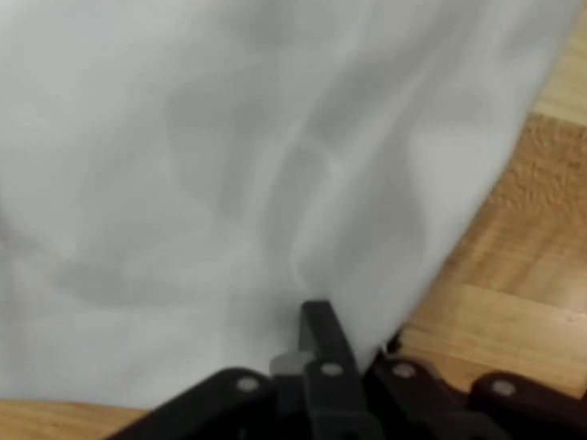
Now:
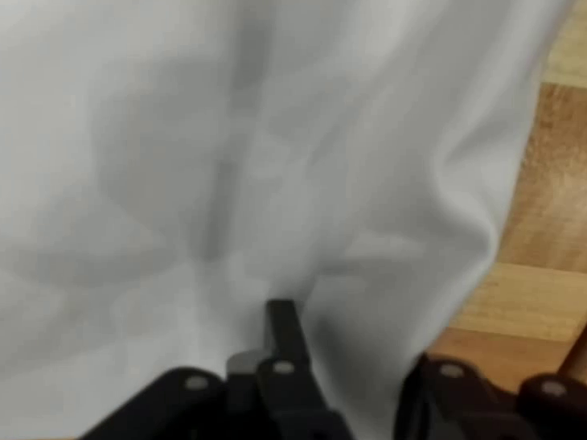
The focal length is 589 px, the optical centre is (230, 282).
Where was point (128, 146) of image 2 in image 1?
[182, 133]
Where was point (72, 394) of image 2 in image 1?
[87, 376]
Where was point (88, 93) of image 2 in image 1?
[153, 79]
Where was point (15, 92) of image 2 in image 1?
[87, 69]
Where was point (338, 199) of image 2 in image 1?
[374, 206]
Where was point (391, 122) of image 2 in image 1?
[431, 137]
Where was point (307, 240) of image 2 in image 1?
[339, 243]
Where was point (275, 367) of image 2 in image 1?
on the gripper
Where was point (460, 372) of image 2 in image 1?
on the gripper
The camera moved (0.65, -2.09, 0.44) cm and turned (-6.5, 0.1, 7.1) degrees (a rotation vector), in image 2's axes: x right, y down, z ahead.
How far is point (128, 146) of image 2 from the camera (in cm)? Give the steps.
In image 1: (182, 133)
Lens distortion: small
Corrected for the turn = (182, 133) rotated by (6.5, -0.1, -7.1) degrees = (156, 67)
Shift in y = 67 - 146 = -79 px
Pixels from centre = 67 - 282 = -215 px
Depth = (focal length · move down - pixels from centre · move ahead) / shift = (589 · (-2.09) - (-215) · 0.44) / (-79) = (-1231.01 - (-94.6)) / (-79) = -1136.41 / (-79) = 14.4 cm
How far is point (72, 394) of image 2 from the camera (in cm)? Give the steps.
In image 1: (87, 376)
Lens distortion: small
Corrected for the turn = (87, 376) rotated by (6.5, -0.1, -7.1) degrees = (96, 325)
Shift in y = 325 - 394 = -69 px
Pixels from centre = 325 - 282 = 43 px
Depth = (focal length · move down - pixels from centre · move ahead) / shift = (589 · (-2.09) - 43 · 0.44) / (-69) = (-1231.01 - 18.92) / (-69) = -1249.93 / (-69) = 18.1 cm
